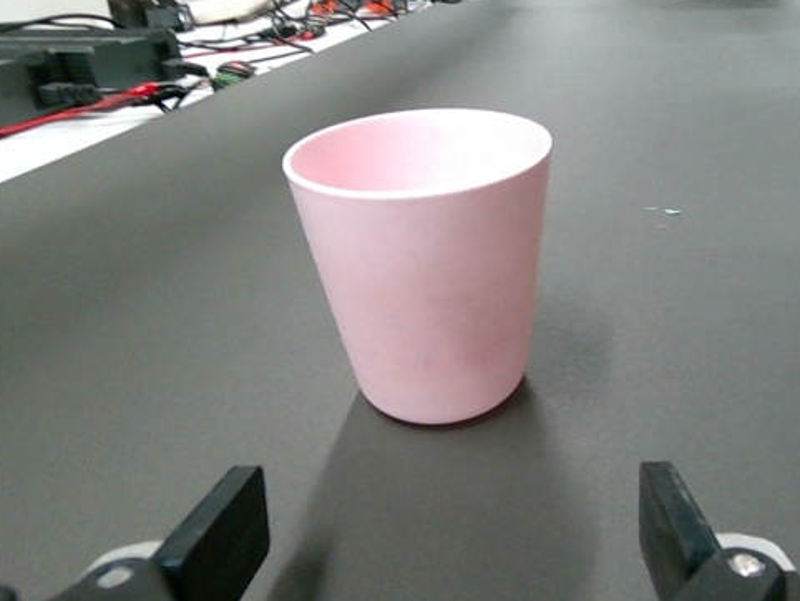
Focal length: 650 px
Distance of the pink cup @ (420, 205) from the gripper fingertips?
Around 3.1in.

